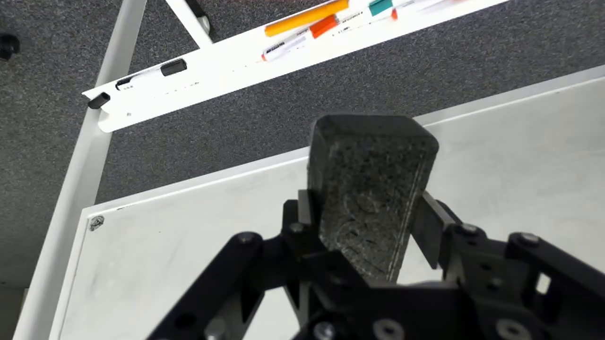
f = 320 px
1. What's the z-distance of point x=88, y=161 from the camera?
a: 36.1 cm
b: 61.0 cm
b
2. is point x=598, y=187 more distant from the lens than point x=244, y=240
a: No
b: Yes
b
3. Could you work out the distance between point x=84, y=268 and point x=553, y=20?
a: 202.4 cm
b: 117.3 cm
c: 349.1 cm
a
